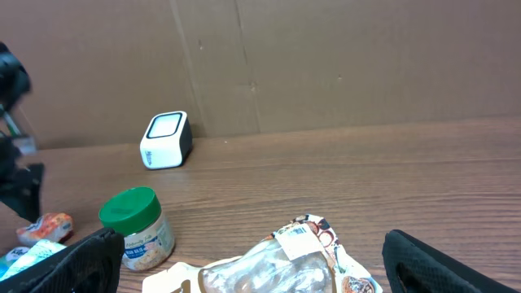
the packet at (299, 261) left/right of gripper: Right.
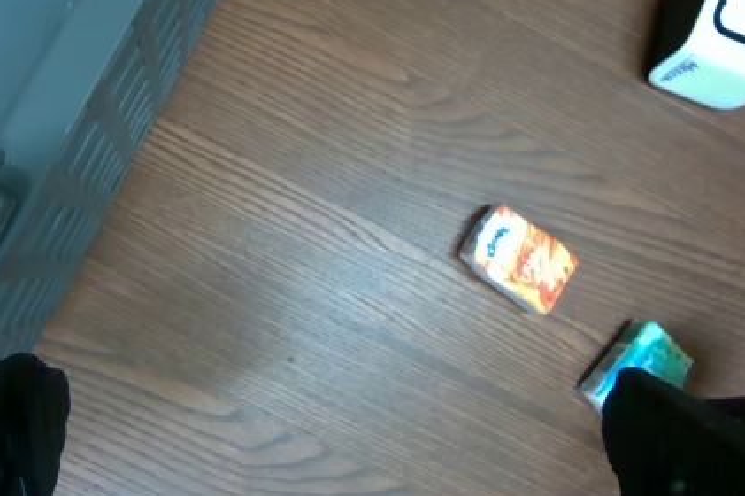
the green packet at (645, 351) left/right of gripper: Right.
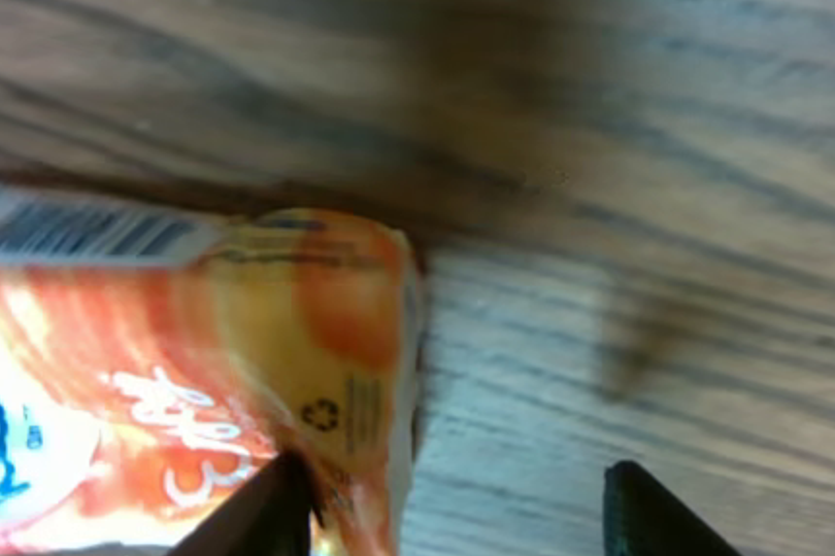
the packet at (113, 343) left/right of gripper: Left.
